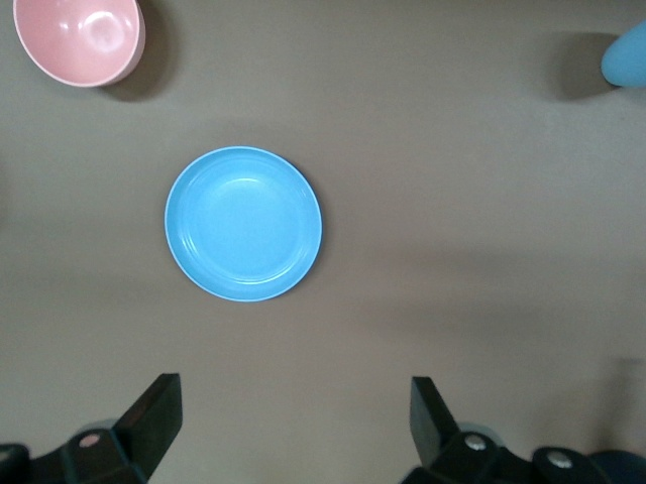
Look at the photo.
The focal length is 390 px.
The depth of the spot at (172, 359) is 55.7 cm.
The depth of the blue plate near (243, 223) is 51.1 cm.
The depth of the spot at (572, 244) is 51.0 cm.
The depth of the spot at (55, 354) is 55.9 cm.
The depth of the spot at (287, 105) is 48.2 cm.
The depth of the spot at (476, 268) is 52.0 cm.
